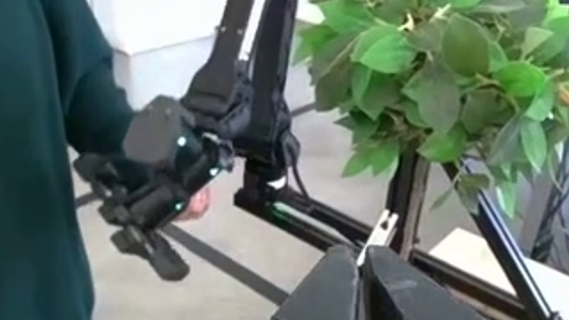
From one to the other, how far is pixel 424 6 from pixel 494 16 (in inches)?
1.76

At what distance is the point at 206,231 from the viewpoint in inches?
109.69

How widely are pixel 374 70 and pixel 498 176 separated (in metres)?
0.117

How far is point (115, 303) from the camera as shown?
2293mm

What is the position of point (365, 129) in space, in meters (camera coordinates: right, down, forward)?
(0.060, -0.022, 0.426)

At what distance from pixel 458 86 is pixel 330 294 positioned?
0.303 m

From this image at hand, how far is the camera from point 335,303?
0.259ft

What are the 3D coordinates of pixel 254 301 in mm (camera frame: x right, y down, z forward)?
(-116, 571, 2335)

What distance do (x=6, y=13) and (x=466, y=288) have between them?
24.24 inches

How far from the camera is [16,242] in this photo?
1.955ft

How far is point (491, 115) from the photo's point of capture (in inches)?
14.23

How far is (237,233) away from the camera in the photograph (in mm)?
2797

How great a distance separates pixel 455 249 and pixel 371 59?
55.4cm

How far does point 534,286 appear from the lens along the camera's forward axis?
63.4 cm

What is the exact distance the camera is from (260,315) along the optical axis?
225.4cm

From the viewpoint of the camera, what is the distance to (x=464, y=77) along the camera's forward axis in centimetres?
35.8

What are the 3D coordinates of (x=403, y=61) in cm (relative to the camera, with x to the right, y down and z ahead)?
(7.5, -6.2, 36.6)
